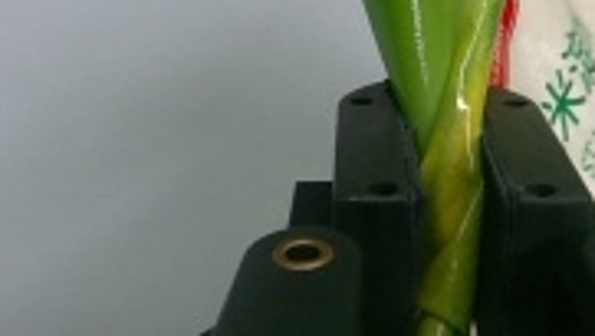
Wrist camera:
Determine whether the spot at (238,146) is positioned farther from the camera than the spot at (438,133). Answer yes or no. yes
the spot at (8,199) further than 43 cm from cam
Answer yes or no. no
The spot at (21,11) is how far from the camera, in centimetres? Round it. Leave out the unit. 21
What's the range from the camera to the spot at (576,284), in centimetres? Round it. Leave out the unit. 7
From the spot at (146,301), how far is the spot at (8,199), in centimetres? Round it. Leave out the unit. 4
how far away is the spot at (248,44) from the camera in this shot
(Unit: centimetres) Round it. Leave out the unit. 23
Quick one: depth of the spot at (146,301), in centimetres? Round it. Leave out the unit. 18
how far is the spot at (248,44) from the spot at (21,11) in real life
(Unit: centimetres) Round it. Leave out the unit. 6
